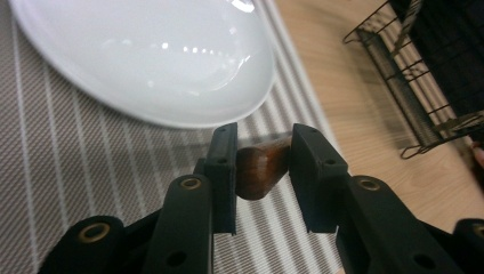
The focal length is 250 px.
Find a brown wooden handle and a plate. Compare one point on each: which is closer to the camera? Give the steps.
Brown wooden handle: at (259, 171), depth ≈ 9.0 cm
Plate: at (142, 56), depth ≈ 18.7 cm
Depths: 9.0 < 18.7
Closer: brown wooden handle
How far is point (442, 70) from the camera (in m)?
1.154
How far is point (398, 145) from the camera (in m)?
0.355
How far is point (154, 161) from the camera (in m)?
0.163
